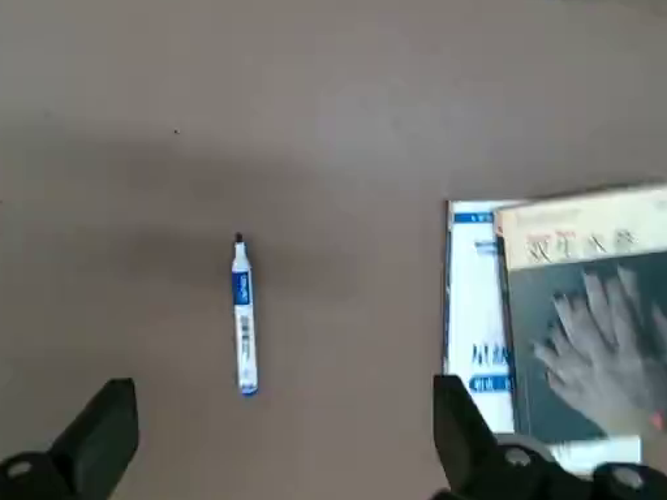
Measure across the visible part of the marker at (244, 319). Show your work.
Real span ≈ 13.7 cm
Opposite edges: (239, 233), (249, 394)
Span in pixels = √((249 - 239)² + (394 - 233)²) = 161 px
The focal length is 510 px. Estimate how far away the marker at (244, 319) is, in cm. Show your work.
Depth = focal length · real span / span in pixels = 510 · 13.7 / 161 = 43.4 cm
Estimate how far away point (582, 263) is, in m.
0.401
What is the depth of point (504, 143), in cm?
41.6
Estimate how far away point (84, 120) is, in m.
0.406
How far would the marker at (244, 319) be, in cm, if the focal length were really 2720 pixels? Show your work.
Depth = focal length · real span / span in pixels = 2720 · 13.7 / 161 = 231.5 cm
